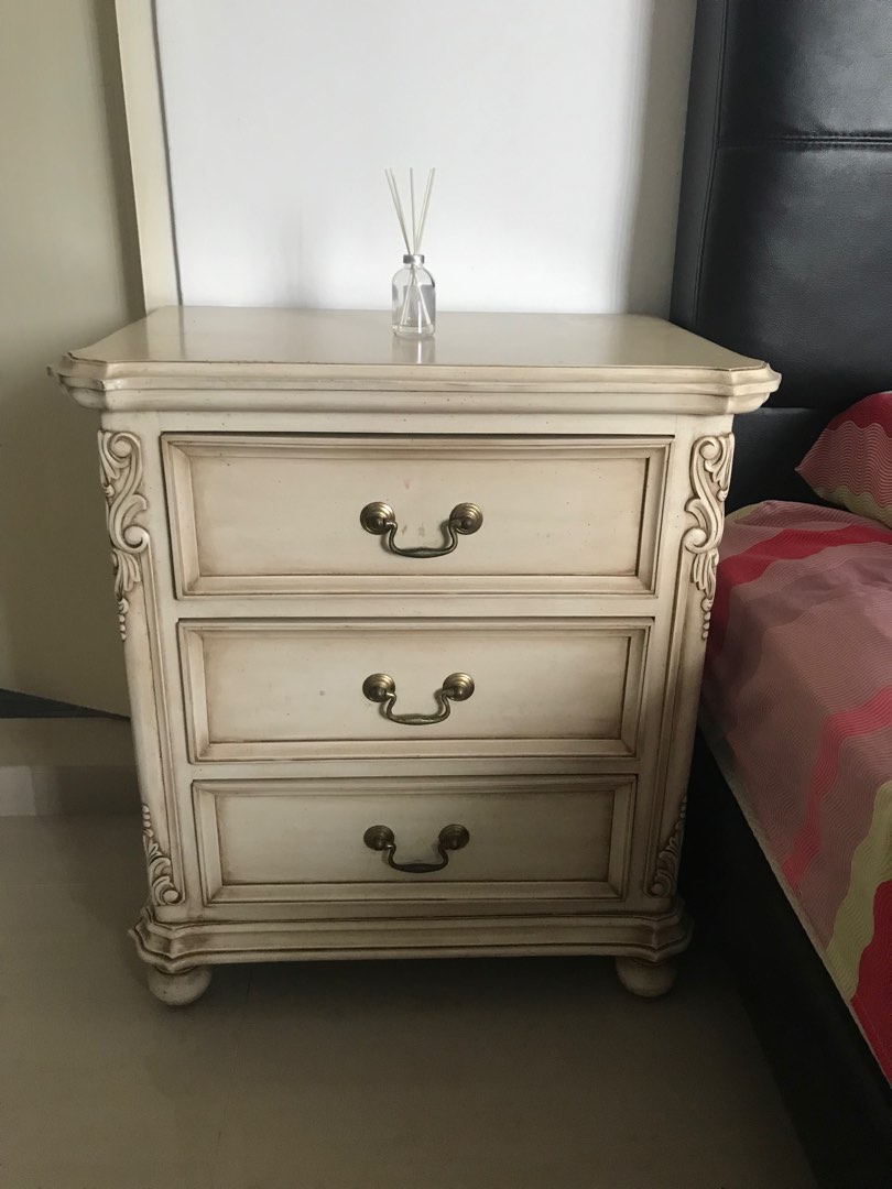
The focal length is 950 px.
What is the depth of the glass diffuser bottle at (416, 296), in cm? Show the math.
Endpoints: (414, 254), (413, 338)
True size ≈ 9.2 cm
Apparent size = √((414 - 413)² + (338 - 254)²) = 84 px
Depth = focal length × true size / apparent size = 950 × 9.2 / 84 = 104.0 cm
